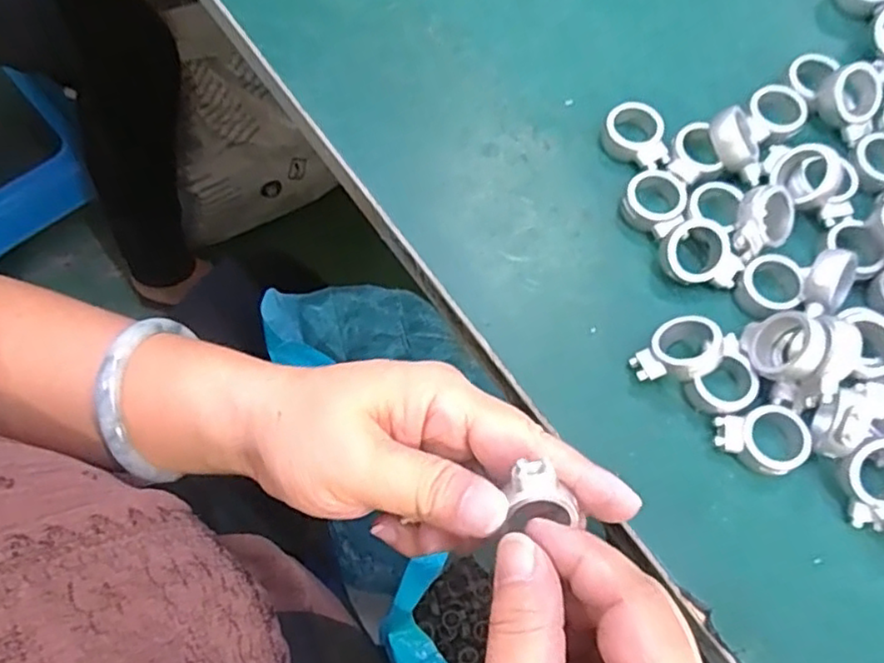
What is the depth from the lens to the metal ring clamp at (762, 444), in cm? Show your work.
Edge pixels: (713, 439), (812, 439)
True size parallel to the image plane ≈ 3.8 cm
Size in pixels = 812 - 713 = 99 px
Focal length ≈ 650 px
Distance from the camera = focal length * true size / size in pixels = 650 * 3.8 / 99 = 24.9 cm
